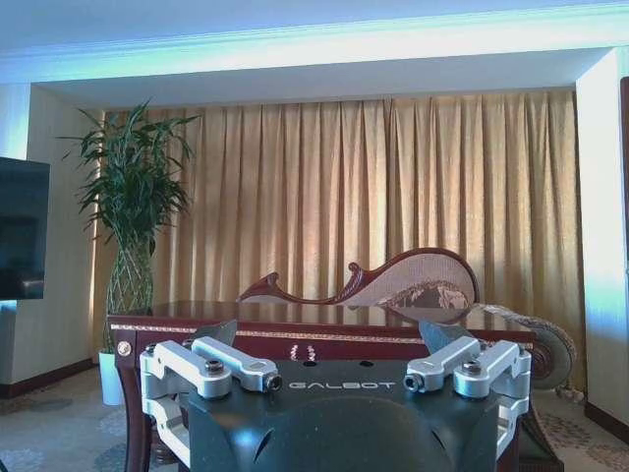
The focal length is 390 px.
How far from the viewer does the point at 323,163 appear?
3.293 m

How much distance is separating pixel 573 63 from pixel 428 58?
37.19 inches

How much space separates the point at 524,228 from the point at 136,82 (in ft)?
10.396

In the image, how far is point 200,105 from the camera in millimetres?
3381

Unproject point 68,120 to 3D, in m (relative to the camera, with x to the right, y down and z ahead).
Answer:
(-2.021, -0.987, 3.190)

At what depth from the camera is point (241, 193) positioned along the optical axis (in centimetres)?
338.5

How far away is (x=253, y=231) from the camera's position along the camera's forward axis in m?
3.349

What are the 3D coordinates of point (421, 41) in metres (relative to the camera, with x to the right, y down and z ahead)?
(0.704, -1.247, 2.424)

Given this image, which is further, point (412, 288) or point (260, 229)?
point (260, 229)

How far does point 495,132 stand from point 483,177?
389 mm

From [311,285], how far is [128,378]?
2155mm

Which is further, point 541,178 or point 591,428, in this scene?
point 541,178

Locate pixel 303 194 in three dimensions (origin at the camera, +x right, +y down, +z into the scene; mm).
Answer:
(-58, -378, 3296)

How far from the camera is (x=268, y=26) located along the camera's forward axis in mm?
2520

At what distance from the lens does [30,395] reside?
272.4cm

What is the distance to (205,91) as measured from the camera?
118.33 inches

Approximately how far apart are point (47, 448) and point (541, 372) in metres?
2.453

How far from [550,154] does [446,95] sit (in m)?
0.955

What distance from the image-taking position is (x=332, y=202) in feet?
10.606

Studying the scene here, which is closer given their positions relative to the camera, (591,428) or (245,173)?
(591,428)

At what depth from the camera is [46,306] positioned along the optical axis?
9.823ft
